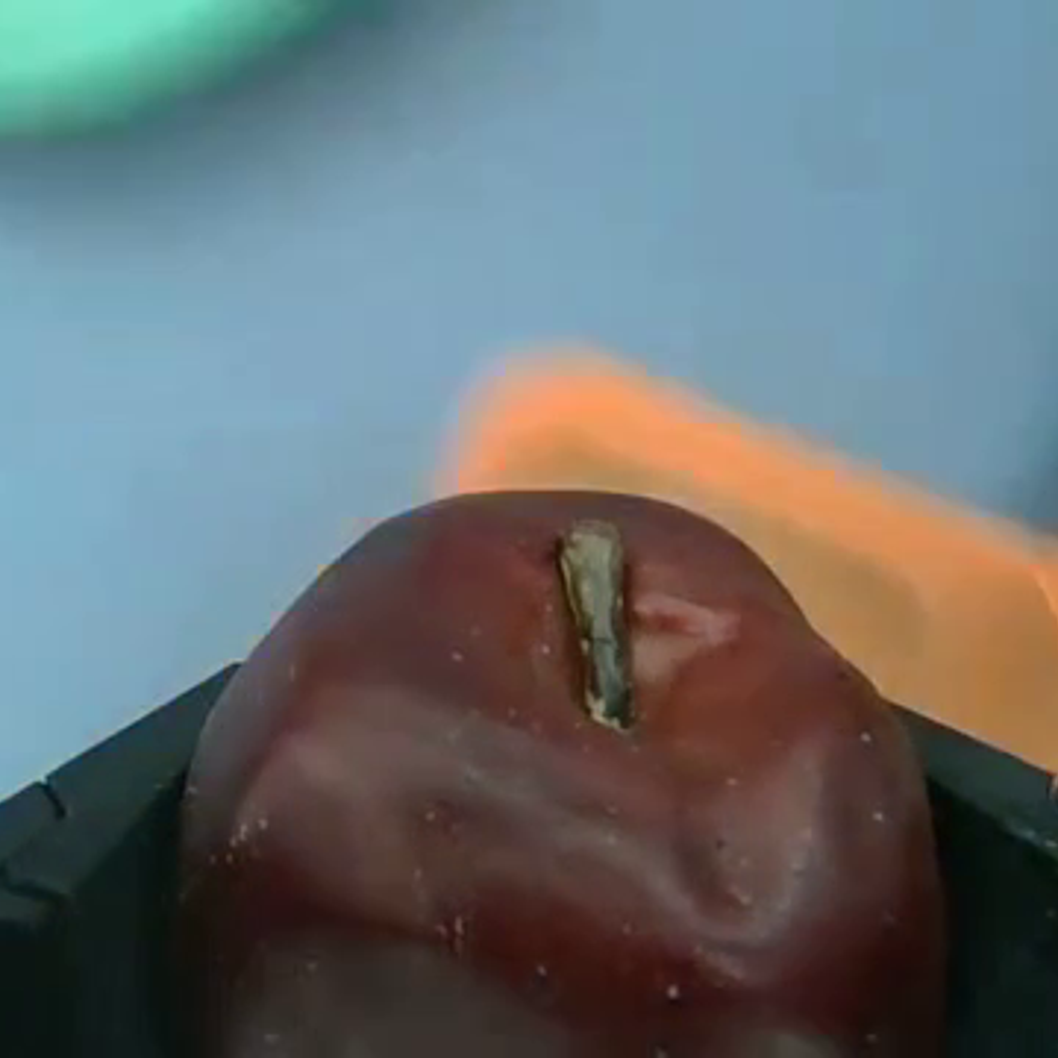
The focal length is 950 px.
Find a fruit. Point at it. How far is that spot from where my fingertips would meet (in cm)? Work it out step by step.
Where the fingertips would meet: at (506, 697), depth ≈ 10.9 cm
Fruit: at (559, 836), depth ≈ 6.2 cm
Ahead = object depth - fingertip depth = 6.2 - 10.9 = -4.7 cm
Right of the fingertips ≈ -0.1 cm
Down from the fingertips ≈ 0.1 cm
Straight-line distance = √(ahead² + right² + down²) = √((-4.7)² + (-0.1)² + 0.1²) = 4.7 cm
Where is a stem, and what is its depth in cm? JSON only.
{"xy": [592, 542], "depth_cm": 7.6}
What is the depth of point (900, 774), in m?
0.07
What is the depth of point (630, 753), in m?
0.07
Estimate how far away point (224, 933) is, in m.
0.07
